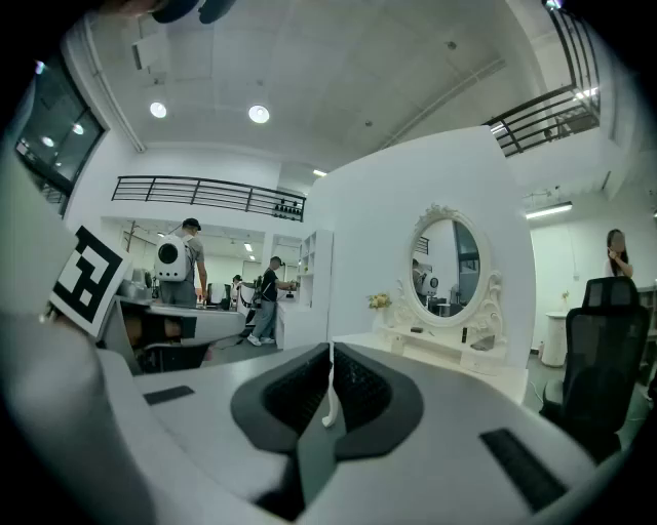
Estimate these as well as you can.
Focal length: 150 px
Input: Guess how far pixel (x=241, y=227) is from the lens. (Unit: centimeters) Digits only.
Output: 352
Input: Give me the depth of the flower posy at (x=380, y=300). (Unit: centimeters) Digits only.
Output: 108
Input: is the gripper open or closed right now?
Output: It looks closed, with the two dark jaws nearly together in the middle.
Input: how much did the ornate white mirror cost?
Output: Can't tell from the photo.
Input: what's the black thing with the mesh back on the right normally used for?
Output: Sitting on, e.g. at a desk.
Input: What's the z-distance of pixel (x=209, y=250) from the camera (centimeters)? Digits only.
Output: 420
